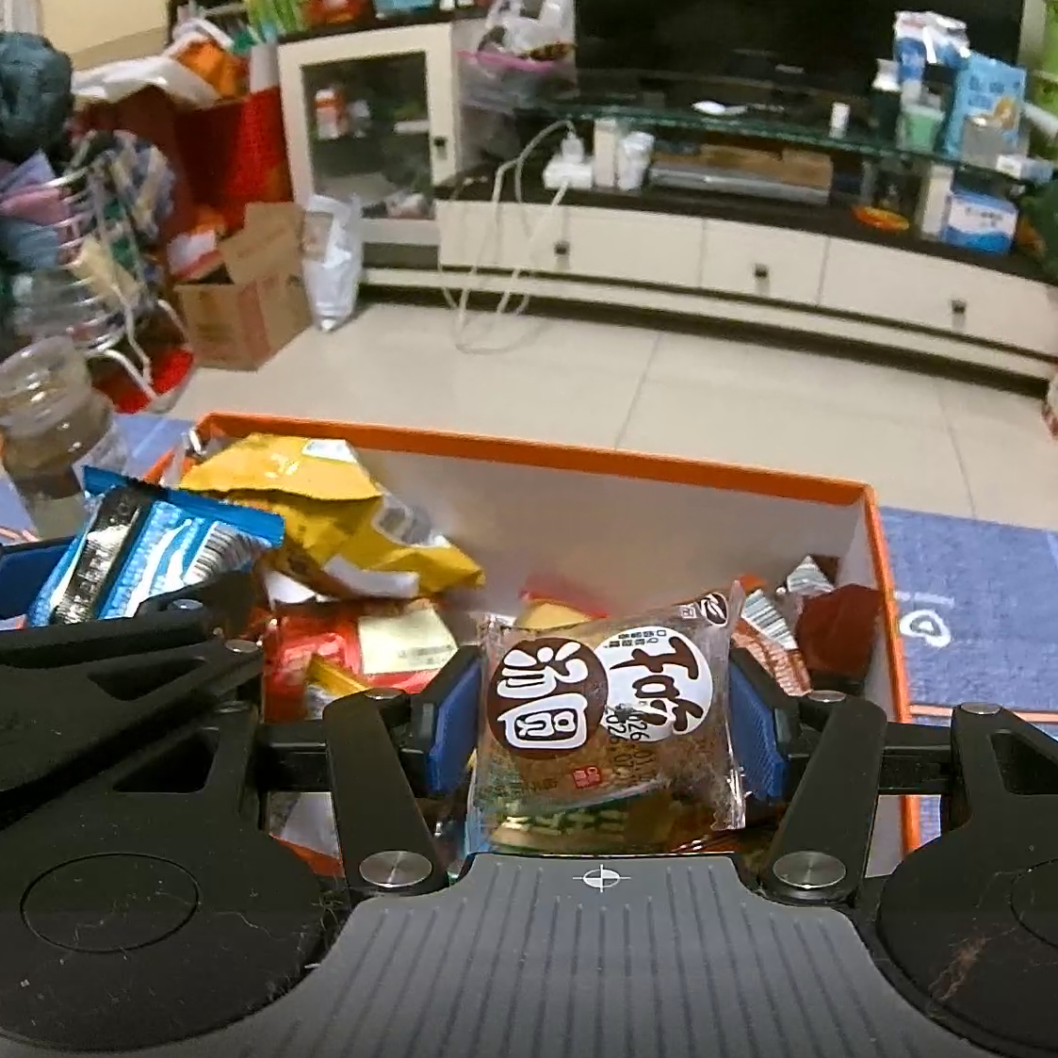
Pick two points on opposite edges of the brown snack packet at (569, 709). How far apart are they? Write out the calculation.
Physical size ≈ 4.2 cm
Endpoints: (482, 711), (727, 708)
Apparent size = √((727 - 482)² + (711 - 708)²) = 245 px
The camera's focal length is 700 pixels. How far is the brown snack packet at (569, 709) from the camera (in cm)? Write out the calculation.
Distance from the camera = focal length × physical size / apparent size = 700 × 4.2 / 245 = 12.0 cm
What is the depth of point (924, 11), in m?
1.11
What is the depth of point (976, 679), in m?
0.30
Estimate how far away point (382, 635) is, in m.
0.24
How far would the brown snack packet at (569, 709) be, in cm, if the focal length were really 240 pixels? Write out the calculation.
Distance from the camera = focal length × physical size / apparent size = 240 × 4.2 / 245 = 4.1 cm
